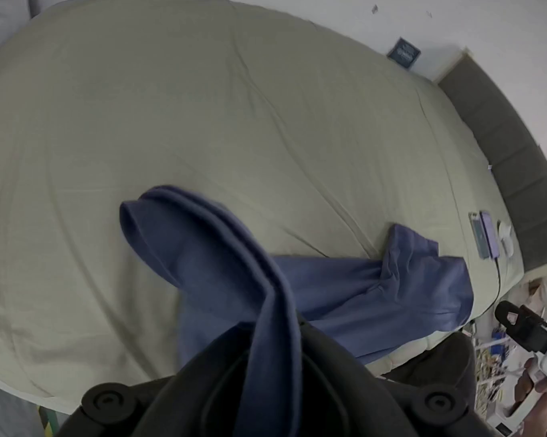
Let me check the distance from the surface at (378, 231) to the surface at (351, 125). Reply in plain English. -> It's about 23.0 cm.
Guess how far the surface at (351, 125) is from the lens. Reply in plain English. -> 42.6 cm from the camera.
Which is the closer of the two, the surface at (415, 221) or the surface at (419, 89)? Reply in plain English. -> It's the surface at (415, 221).
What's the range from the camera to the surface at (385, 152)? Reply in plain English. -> 43.3 cm.
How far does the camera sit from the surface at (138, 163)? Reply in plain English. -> Looks like 25.3 cm.
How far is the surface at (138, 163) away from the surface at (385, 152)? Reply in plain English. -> 45.3 cm or so.
